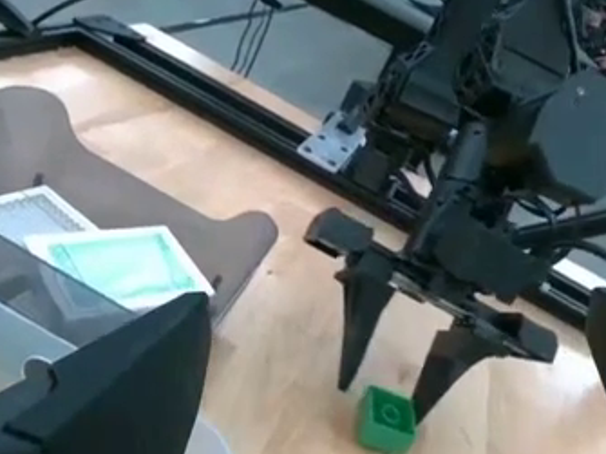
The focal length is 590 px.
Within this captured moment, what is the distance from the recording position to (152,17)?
3.370m

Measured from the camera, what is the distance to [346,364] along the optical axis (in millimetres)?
370

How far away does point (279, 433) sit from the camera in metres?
0.352

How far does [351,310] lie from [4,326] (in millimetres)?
193

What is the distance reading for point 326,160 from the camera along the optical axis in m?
0.641

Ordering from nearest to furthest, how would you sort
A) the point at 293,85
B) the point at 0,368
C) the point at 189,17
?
1. the point at 0,368
2. the point at 293,85
3. the point at 189,17

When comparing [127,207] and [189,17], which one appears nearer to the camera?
[127,207]

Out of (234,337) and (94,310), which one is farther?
(234,337)

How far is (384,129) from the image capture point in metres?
0.617

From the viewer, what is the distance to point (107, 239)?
0.362 metres

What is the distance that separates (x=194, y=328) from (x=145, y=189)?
1.039 ft

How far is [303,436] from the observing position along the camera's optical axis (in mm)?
356

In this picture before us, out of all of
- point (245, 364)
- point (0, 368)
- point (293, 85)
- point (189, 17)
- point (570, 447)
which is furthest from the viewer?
point (189, 17)

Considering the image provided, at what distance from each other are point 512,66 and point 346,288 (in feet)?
0.638

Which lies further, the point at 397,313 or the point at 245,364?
the point at 397,313

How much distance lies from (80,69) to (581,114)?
0.509 meters

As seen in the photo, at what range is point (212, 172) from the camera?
568 mm

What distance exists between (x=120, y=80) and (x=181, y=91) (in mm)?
66

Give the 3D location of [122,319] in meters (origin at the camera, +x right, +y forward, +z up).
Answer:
(-0.081, 0.272, -0.042)

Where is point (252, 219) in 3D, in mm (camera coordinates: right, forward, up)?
(-32, 381, 5)

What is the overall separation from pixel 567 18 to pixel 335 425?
12.72 inches

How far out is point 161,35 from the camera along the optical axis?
79.3 centimetres

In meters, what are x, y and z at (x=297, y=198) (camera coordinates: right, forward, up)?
(-0.004, 0.596, 0.030)
